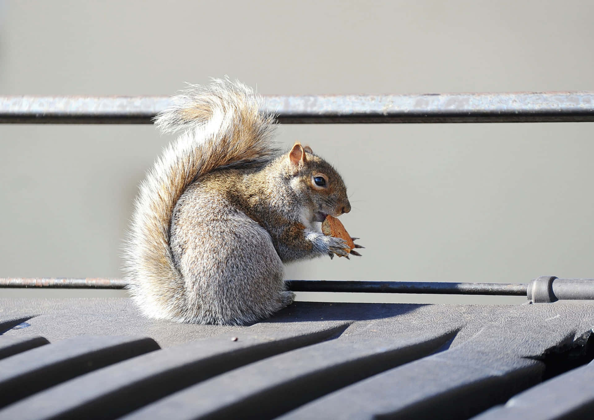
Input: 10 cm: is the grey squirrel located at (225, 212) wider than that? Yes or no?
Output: yes
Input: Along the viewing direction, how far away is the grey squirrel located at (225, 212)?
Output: 81.9 cm
